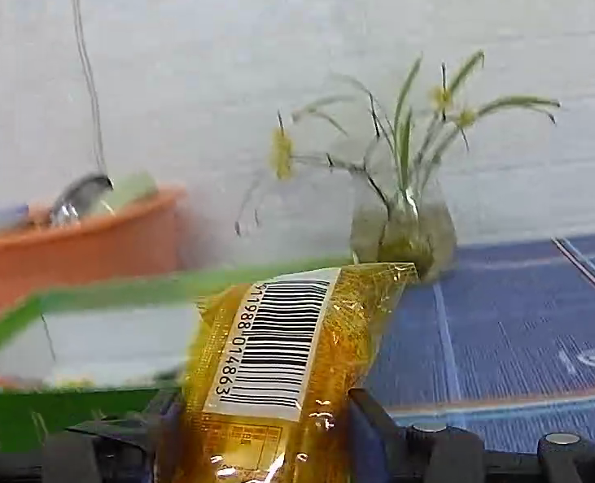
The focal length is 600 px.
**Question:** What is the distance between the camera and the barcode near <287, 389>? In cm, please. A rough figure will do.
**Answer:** 13cm

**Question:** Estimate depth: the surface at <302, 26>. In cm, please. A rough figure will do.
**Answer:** 69cm

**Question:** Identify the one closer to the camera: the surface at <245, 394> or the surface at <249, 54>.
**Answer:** The surface at <245, 394>

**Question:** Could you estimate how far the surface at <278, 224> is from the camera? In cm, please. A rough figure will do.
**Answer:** 75cm

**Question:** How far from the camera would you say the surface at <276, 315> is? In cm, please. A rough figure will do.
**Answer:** 14cm

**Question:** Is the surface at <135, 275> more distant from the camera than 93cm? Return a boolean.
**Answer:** False

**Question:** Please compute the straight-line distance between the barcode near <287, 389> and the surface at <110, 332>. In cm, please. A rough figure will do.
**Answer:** 39cm

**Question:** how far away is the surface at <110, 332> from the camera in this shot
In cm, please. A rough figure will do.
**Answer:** 49cm

